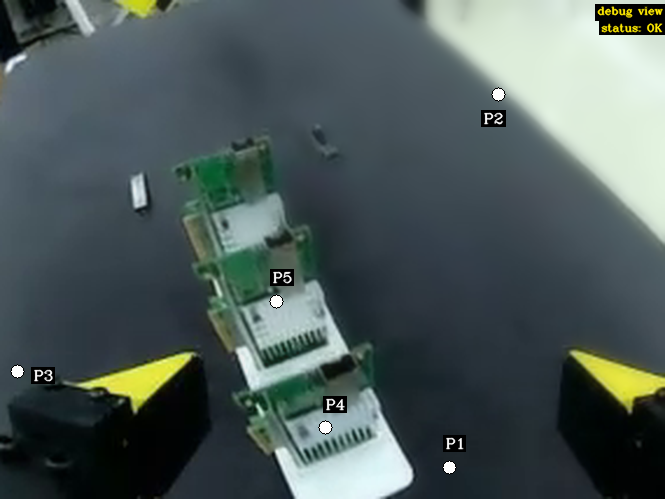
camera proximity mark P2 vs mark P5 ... Mark P5
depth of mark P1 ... 0.310 metres
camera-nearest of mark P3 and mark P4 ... Mark P4
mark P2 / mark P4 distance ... 0.454 metres
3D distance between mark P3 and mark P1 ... 0.369 metres
